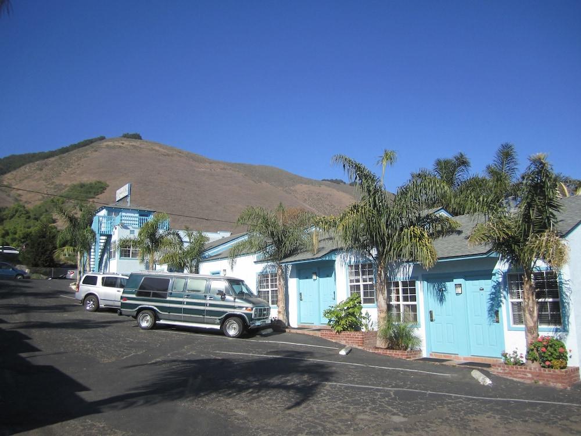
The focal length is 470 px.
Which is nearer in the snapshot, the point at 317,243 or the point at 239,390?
the point at 239,390

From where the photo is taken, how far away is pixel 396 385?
927 centimetres

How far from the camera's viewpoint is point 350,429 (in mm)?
6625

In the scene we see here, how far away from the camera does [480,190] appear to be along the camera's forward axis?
19.5 metres

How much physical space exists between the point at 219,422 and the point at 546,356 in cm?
712

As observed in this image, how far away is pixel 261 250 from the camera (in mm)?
19562

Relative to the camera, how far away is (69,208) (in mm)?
70312

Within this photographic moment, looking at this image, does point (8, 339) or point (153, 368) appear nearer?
point (153, 368)

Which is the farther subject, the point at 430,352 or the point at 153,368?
the point at 430,352

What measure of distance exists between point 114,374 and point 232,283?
6560 mm

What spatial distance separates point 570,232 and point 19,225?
6544 centimetres

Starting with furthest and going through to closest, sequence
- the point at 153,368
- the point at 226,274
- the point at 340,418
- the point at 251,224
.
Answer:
the point at 226,274
the point at 251,224
the point at 153,368
the point at 340,418

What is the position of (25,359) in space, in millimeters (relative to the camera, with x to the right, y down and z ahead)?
(-6031, 3217, 10602)

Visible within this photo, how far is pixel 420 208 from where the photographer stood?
1370cm

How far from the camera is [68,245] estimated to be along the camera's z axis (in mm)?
39750

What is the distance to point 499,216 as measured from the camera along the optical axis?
10.7 m

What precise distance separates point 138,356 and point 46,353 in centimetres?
222

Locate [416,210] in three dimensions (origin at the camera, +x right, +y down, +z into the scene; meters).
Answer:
(3.69, -0.23, 13.67)

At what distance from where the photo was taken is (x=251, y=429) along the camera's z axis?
6.54 meters

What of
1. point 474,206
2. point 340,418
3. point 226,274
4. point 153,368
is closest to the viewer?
point 340,418

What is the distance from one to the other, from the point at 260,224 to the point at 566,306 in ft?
36.9

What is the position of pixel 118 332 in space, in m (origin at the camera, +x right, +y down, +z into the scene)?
(-5.61, 3.73, 15.23)

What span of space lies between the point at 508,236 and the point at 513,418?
14.4 feet
